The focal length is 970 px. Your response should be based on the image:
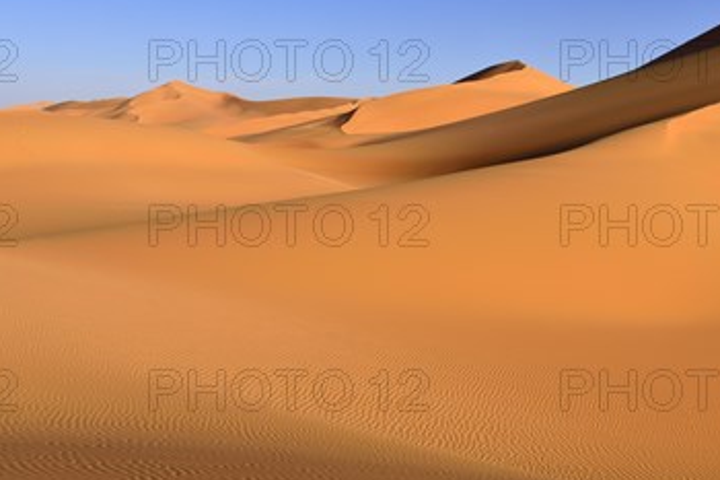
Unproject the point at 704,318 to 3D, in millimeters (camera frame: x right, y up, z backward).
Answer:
(5237, -1192, -14722)

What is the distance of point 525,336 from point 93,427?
740 centimetres

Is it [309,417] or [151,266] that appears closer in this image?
[309,417]

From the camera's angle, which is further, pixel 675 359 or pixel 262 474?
pixel 675 359

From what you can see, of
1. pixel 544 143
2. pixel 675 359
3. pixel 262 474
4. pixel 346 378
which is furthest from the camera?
pixel 544 143

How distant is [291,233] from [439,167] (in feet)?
77.7

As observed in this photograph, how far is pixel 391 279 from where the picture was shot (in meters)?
15.5

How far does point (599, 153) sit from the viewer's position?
22513 mm

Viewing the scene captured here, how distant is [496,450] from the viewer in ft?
28.5

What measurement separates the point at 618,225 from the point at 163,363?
10.7 metres

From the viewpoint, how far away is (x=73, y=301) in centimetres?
1240

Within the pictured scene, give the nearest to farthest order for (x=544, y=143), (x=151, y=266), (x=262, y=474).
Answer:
(x=262, y=474) → (x=151, y=266) → (x=544, y=143)

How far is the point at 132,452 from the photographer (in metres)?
6.23

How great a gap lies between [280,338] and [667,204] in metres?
10.1

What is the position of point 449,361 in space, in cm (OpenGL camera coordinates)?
(109, -149, -1178)

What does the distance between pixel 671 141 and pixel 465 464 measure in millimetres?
17328

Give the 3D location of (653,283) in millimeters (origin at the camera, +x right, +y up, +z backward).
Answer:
(4758, -706, -15739)

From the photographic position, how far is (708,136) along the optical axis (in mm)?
23030

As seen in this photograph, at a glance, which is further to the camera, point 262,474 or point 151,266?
point 151,266

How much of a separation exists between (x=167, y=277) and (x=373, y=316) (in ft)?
12.4

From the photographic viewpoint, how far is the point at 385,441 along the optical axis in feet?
26.1

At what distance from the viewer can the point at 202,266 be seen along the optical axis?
53.4 feet

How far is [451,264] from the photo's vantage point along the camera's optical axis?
16.2m
